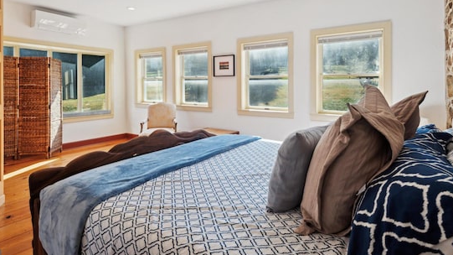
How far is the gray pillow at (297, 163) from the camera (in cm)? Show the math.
Edge pixels: (308, 128), (277, 212)
True size ≈ 40.4 cm
Size in the image = √((308 - 277)² + (212 - 128)²) = 90 px
Focal length ≈ 270 px
Distance = focal length · true size / size in the image = 270 · 40.4 / 90 = 121.2 cm
